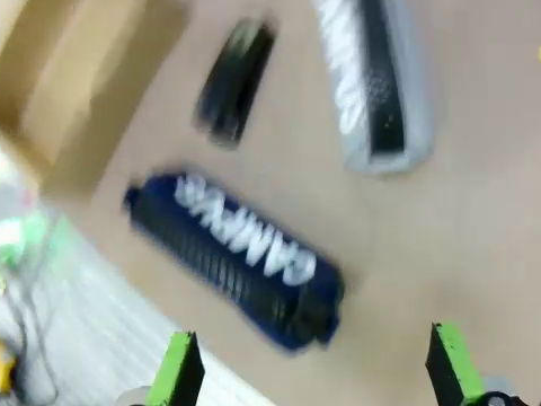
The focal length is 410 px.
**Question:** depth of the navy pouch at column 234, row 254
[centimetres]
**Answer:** 34.4

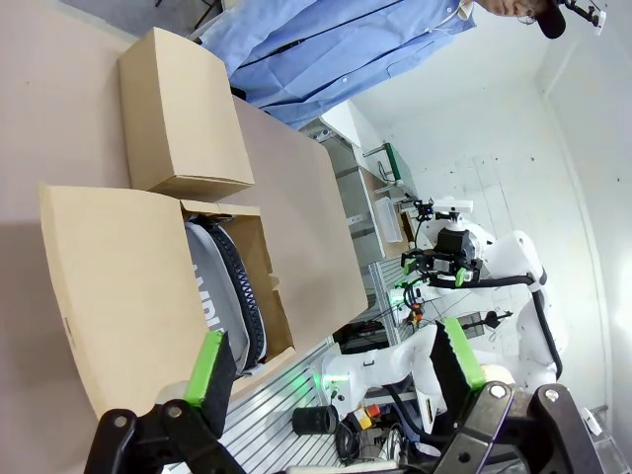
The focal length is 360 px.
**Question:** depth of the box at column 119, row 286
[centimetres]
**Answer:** 28.3

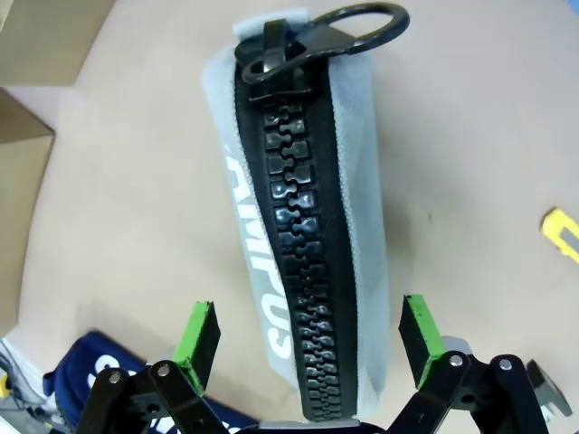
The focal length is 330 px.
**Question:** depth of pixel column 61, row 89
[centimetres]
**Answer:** 18.8

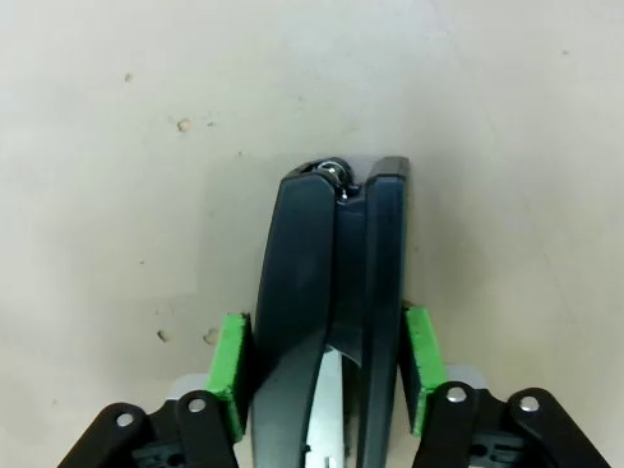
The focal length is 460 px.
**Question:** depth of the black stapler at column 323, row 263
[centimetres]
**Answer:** 11.5

